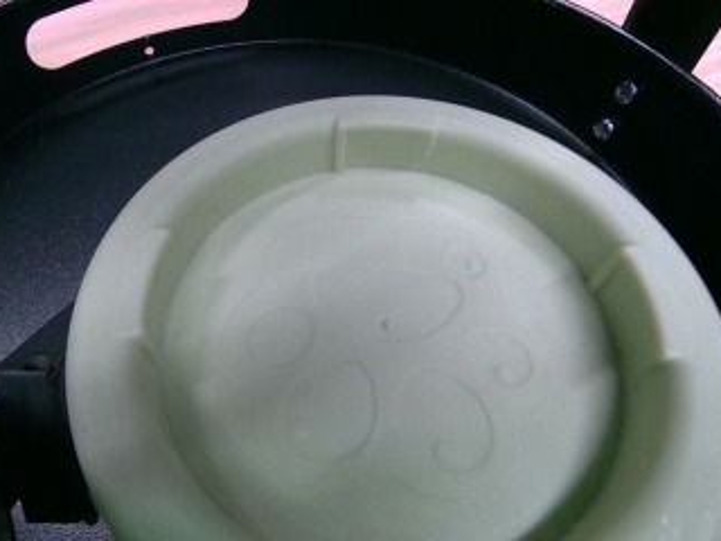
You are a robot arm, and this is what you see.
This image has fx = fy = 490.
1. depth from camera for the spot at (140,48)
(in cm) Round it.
20 cm or so.
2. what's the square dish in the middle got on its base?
It's round, with raised curvy outlines on its base.
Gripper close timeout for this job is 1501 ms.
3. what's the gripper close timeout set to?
1501 ms
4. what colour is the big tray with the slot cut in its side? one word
Black
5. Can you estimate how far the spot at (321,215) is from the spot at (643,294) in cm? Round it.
approx 5 cm
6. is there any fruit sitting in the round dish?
No, it's empty.
